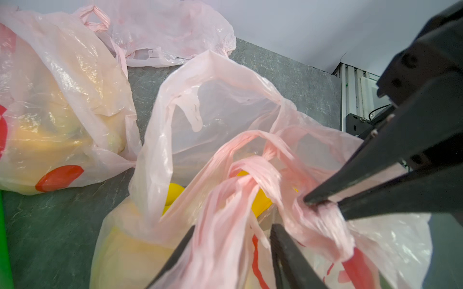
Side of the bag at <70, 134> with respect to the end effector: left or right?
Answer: left
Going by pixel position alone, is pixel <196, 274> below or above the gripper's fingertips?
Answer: below
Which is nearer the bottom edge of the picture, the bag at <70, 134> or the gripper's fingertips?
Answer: the gripper's fingertips
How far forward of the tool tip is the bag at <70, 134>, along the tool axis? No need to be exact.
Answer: about 0.12 meters
